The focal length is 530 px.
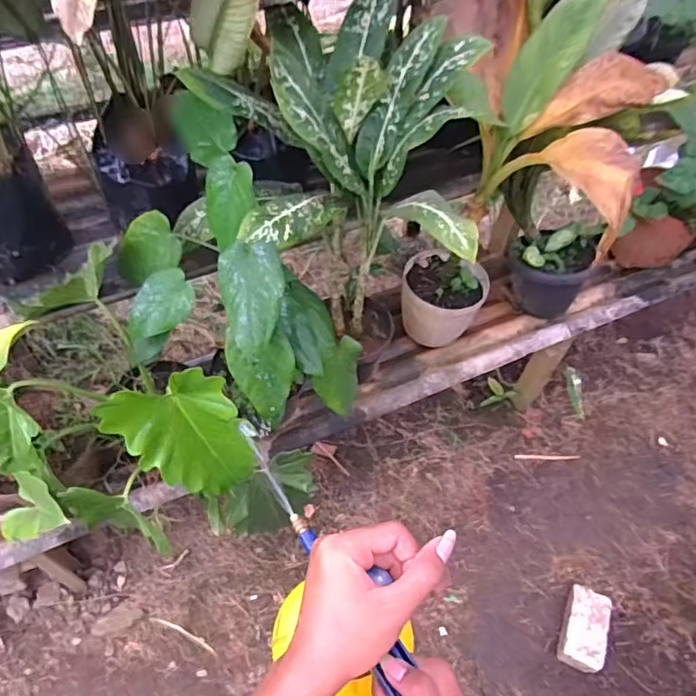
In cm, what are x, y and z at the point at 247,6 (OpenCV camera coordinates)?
(-15.1, -49.3, 85.1)

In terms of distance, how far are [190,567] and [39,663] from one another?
1.456 ft

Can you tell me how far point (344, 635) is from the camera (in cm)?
28.0

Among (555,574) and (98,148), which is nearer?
(98,148)

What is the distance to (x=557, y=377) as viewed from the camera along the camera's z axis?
6.463 feet

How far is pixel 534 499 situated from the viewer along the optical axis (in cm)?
166.4

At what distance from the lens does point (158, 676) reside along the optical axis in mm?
1227

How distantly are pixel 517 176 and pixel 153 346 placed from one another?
1.067m

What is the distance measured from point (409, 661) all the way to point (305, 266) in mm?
2028

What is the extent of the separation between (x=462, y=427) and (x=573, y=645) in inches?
29.62

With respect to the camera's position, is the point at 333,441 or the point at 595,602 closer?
the point at 595,602

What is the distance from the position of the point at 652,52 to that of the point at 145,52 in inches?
54.58

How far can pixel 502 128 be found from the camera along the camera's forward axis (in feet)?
3.799

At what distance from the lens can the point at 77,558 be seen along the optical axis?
1417 millimetres

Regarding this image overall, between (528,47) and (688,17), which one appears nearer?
(528,47)

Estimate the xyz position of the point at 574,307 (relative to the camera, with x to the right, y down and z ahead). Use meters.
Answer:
(0.719, -0.113, 1.758)

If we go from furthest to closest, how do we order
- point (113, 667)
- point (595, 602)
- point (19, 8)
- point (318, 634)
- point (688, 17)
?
point (688, 17), point (595, 602), point (113, 667), point (19, 8), point (318, 634)

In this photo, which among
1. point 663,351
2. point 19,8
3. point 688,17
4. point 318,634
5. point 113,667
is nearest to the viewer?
point 318,634

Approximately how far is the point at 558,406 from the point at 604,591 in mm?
677

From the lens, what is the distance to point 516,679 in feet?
4.249

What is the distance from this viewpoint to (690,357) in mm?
2193

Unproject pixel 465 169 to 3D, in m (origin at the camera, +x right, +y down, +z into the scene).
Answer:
(0.323, -0.483, 1.581)

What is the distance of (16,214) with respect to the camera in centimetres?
109.6
